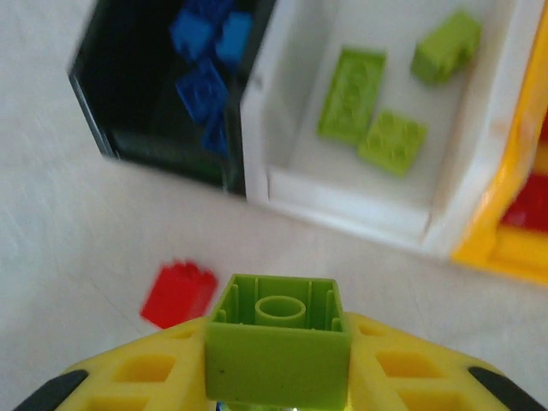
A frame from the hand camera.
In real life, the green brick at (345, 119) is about 0.06 m long.
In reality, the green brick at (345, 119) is 0.03 m wide.
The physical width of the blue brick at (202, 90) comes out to 0.03 m.
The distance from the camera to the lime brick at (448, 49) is 0.20 m.
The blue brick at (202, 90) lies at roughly 0.25 m from the camera.
